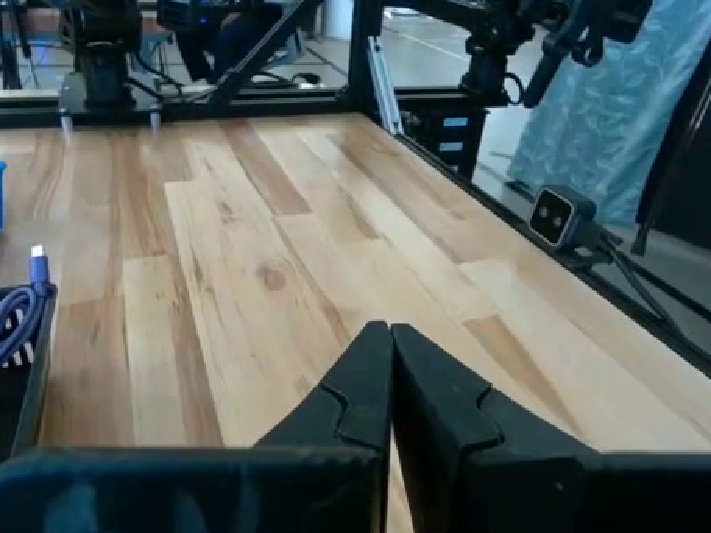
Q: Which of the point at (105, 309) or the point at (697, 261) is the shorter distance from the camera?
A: the point at (105, 309)
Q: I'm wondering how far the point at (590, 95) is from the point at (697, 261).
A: 99.8 centimetres
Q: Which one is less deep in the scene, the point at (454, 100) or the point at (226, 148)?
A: the point at (226, 148)
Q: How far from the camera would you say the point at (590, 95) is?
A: 268.2 centimetres
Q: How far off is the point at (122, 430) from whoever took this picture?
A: 27.0 centimetres
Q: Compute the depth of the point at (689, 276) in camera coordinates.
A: 231.7 centimetres
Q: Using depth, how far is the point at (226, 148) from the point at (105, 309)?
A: 32.6 centimetres
